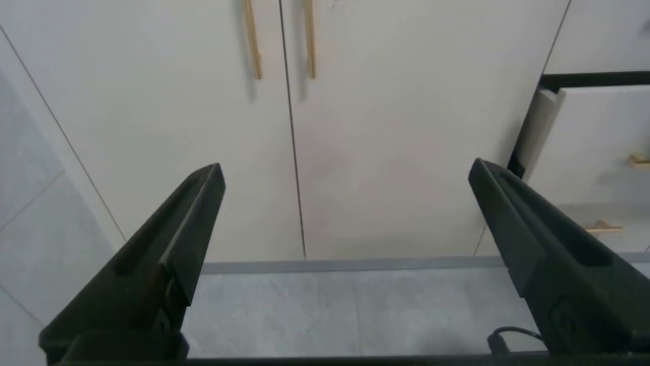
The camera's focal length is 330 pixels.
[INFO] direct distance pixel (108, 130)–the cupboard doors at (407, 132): 52.7 centimeters
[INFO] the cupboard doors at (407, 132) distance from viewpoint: 59.3 centimeters
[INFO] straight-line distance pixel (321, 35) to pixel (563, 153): 50.2 centimeters
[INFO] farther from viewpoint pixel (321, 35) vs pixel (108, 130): Pixel (108, 130)
